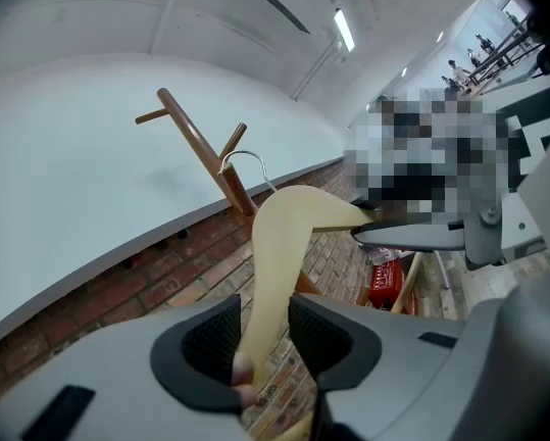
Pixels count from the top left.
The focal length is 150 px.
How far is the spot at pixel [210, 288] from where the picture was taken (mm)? 414
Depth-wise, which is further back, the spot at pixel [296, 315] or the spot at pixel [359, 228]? spot at pixel [359, 228]
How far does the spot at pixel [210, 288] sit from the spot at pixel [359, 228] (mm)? 432
